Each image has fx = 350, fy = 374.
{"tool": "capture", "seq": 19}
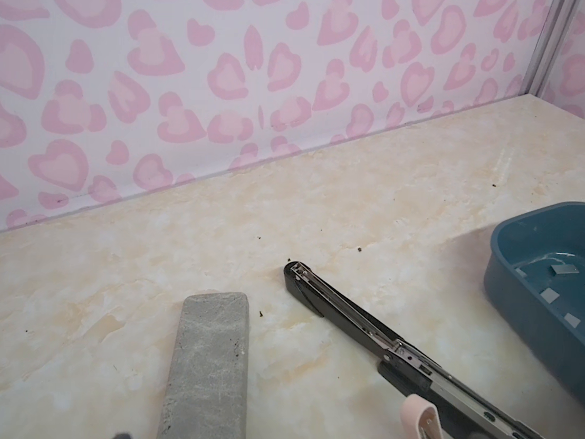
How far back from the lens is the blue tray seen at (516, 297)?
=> Around 32.6 cm.
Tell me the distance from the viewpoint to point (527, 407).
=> Around 29.5 cm.
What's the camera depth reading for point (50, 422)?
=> Around 30.6 cm.
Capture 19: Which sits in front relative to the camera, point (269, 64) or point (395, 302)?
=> Point (395, 302).
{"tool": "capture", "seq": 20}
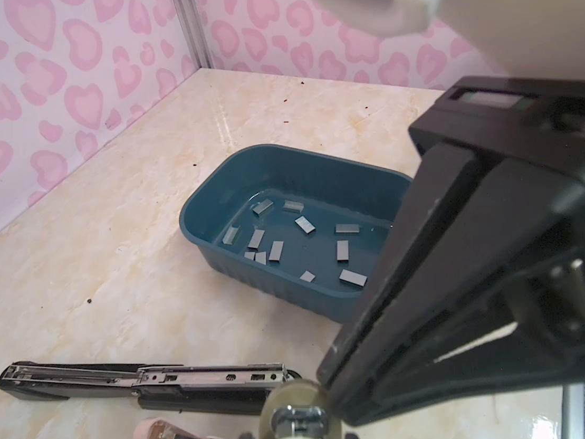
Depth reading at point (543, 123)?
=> Around 8.7 cm.
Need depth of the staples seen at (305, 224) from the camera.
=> Around 42.9 cm.
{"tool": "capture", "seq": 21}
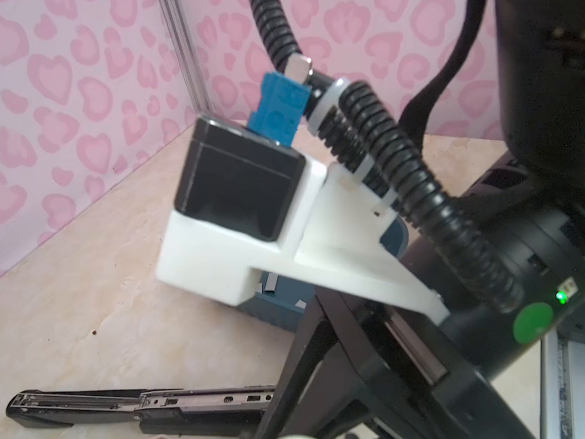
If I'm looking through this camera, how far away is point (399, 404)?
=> Around 10.8 cm.
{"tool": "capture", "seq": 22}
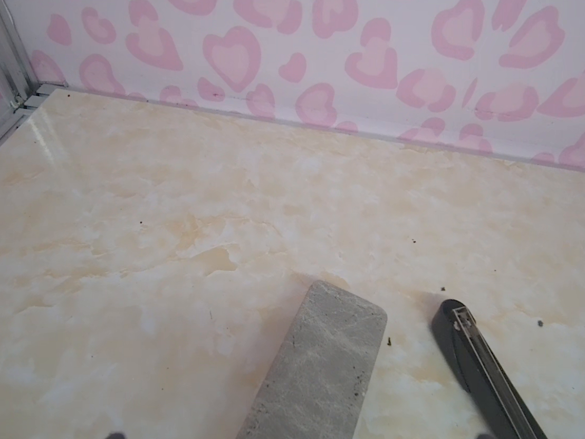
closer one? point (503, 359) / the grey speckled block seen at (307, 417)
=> The grey speckled block seen at (307, 417).
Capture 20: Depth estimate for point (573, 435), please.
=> Around 24.9 cm.
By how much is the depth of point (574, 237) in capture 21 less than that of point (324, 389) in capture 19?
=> 20.2 cm.
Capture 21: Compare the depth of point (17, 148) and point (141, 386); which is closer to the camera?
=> Point (141, 386).
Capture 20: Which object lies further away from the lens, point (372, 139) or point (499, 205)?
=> Point (372, 139).
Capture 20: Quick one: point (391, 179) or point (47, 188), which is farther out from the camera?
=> Point (47, 188).
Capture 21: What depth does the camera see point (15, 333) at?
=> Around 45.0 cm.
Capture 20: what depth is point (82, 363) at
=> Around 35.5 cm.
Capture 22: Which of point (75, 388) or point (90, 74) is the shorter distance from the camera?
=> Point (75, 388).
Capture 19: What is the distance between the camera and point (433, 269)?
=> Around 41.6 cm.
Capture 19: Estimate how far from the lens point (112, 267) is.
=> Around 44.5 cm.
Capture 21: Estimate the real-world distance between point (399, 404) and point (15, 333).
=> Around 52.5 cm.
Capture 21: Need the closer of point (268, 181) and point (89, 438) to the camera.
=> Point (268, 181).
